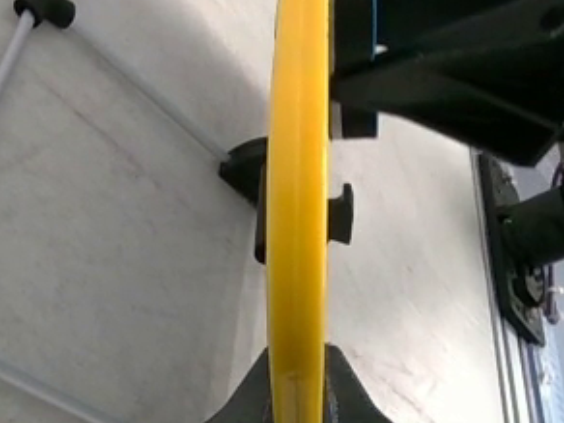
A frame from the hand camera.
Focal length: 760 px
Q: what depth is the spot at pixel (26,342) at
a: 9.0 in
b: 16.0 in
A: a
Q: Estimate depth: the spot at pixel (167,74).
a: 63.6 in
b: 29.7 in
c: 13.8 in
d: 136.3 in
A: c
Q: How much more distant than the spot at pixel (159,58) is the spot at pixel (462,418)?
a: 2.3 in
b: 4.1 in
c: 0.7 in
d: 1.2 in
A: b
